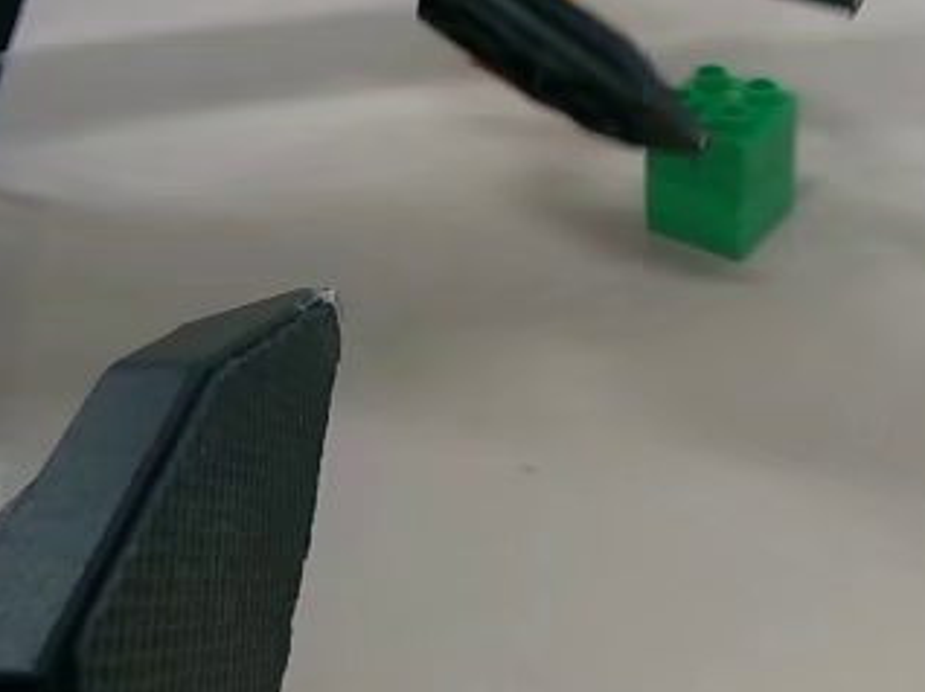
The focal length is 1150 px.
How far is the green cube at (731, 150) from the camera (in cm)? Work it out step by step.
Real size ≈ 4.8 cm
Opposite edges: (695, 249), (758, 77)
Size in pixels = √((758 - 695)² + (249 - 77)²) = 183 px
Depth = focal length × real size / size in pixels = 1150 × 4.8 / 183 = 30.2 cm
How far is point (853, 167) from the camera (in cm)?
33.5
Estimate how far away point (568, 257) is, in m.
0.304
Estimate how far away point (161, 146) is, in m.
0.357
